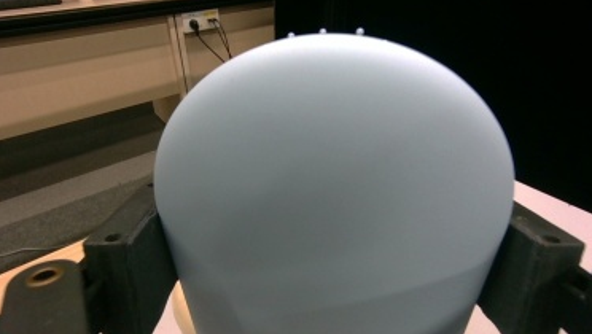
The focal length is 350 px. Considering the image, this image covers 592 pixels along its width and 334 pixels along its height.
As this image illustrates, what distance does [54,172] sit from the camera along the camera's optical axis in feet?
5.385

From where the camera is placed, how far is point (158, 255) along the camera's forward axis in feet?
0.253

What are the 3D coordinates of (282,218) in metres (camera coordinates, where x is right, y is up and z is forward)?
(-0.003, -0.010, 0.067)

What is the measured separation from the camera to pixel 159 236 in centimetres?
7.8

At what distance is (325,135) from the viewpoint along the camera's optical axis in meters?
0.064

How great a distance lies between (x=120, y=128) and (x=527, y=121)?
6.581ft

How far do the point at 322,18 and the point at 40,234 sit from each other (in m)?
1.369

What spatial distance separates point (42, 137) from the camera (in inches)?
75.54

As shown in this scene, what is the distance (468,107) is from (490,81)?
3.401 ft

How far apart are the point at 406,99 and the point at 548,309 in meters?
0.053

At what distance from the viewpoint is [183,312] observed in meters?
0.217

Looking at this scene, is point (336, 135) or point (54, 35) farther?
point (54, 35)

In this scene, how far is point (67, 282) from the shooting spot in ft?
0.195

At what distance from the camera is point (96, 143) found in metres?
1.879

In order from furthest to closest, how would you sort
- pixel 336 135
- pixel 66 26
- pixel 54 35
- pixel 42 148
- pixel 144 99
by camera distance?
pixel 42 148, pixel 144 99, pixel 54 35, pixel 66 26, pixel 336 135

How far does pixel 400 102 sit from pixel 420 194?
0.058 ft

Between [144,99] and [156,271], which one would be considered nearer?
[156,271]

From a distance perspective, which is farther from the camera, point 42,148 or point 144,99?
point 42,148

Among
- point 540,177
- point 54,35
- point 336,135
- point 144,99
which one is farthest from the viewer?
point 144,99

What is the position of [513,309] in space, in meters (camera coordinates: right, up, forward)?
(0.047, -0.031, 0.076)

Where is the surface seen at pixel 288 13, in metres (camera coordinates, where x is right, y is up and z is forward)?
(-0.030, 0.608, 1.371)

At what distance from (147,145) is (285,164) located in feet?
6.513

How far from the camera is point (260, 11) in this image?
67.63 inches
